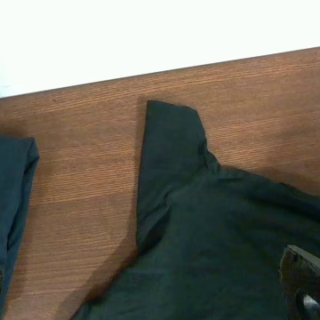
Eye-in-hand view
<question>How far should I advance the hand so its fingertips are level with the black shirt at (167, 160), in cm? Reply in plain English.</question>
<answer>Ignoring sideways offset, the black shirt at (167, 160) is ahead of the fingertips along the tool axis by 24.9 cm.</answer>
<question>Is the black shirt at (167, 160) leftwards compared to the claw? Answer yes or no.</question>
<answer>No</answer>
